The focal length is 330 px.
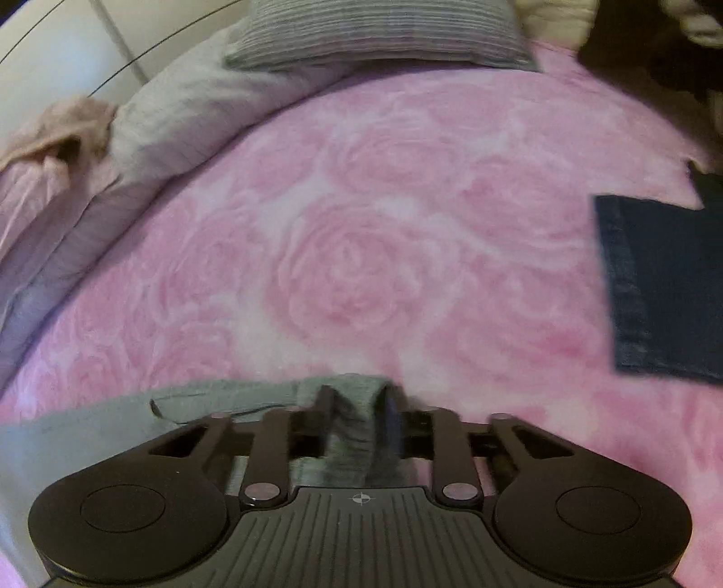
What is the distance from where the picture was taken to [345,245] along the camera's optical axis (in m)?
0.243

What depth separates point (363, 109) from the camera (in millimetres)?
348

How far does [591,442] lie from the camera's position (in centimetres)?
12.5

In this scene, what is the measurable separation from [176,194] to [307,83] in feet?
0.778

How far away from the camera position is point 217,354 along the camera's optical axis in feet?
0.756

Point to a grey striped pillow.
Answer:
(374,35)

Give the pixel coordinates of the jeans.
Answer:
[664,281]

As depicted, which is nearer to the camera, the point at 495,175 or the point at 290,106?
the point at 495,175

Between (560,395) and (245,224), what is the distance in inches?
11.19

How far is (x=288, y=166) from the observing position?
0.327 m

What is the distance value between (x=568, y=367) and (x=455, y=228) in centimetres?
11.9

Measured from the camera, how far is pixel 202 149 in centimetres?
39.4

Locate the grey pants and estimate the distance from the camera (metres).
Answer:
[253,398], 0.176 metres

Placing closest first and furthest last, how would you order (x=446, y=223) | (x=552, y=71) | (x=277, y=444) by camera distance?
(x=277, y=444)
(x=446, y=223)
(x=552, y=71)

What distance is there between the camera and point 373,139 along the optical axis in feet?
1.008

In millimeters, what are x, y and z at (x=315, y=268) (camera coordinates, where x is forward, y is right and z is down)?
(241, -28, -29)

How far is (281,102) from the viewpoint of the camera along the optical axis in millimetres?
403

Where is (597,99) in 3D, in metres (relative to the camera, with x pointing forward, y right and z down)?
(0.255, 0.275, -0.238)

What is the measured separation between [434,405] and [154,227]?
15.23 inches
